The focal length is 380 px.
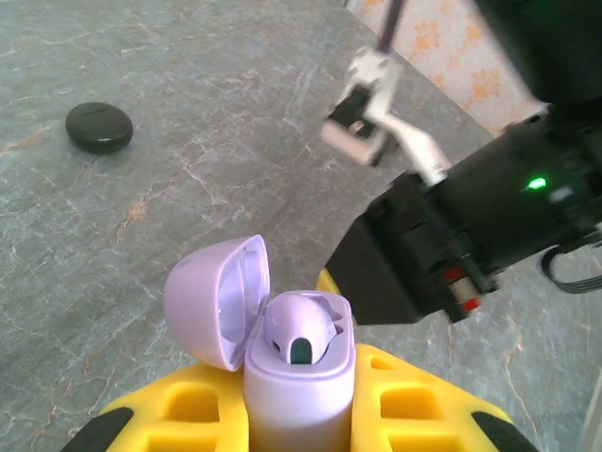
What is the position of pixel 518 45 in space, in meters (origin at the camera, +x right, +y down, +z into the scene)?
(0.075, -0.063, 0.132)

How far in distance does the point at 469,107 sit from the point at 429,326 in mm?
499

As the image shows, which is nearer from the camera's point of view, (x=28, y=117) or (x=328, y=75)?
(x=28, y=117)

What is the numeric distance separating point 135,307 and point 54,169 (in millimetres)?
128

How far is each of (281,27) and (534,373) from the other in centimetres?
53.9

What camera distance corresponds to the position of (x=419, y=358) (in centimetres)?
30.7

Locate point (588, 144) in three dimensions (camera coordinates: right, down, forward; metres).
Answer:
(0.111, -0.031, 0.147)

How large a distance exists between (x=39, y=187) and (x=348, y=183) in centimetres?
27.6

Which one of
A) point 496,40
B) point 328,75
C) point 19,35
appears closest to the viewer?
point 496,40

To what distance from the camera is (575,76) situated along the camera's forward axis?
13.0cm

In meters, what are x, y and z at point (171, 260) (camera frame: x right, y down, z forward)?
(-0.094, 0.025, 0.275)

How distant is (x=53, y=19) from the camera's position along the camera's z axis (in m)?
0.382

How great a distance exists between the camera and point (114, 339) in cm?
22.9

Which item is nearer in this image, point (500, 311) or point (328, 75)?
point (500, 311)

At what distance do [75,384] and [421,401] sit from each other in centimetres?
21.1

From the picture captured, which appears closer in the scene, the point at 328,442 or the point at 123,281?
the point at 328,442

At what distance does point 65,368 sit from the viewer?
8.30 inches

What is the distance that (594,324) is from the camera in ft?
1.384

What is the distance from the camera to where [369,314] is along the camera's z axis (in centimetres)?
19.7

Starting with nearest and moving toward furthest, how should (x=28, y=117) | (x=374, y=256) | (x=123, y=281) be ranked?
(x=374, y=256) → (x=123, y=281) → (x=28, y=117)

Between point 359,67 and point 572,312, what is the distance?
396 millimetres

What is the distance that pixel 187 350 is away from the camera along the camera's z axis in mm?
67

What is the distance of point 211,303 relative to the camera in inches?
2.44
